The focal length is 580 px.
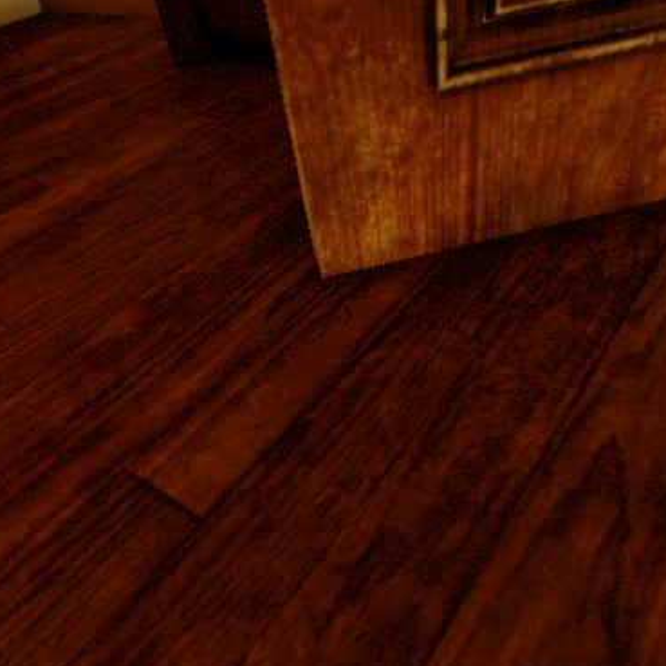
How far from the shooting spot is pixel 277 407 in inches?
28.7

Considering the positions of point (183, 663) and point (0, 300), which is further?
point (0, 300)

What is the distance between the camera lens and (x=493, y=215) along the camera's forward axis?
92cm

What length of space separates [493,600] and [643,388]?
324 mm

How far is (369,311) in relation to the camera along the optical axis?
33.6 inches

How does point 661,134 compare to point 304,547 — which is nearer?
point 304,547

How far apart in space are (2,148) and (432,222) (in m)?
1.30

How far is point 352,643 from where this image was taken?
0.49m

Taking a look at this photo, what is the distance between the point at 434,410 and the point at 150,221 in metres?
0.76

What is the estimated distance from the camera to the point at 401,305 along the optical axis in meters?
0.85

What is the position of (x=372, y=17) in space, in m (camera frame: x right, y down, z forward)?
(0.05, -0.37, 0.73)

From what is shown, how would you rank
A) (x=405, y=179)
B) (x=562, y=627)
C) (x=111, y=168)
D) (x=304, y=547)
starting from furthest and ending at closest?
(x=111, y=168) > (x=405, y=179) > (x=304, y=547) > (x=562, y=627)

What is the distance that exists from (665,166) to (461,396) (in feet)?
1.81

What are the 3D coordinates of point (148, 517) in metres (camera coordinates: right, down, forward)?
(-0.20, 0.21, 0.63)

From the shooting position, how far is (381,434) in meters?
0.67

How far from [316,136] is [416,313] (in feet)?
0.90

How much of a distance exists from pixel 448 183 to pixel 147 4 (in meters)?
2.30

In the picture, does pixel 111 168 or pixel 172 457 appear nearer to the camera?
pixel 172 457

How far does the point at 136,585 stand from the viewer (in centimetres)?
57

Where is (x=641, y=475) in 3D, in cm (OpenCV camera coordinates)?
(32, 15, 57)

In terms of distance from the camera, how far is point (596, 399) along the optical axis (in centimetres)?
66

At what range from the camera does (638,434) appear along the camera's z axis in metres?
0.61

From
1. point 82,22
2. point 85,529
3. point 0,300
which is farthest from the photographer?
point 82,22
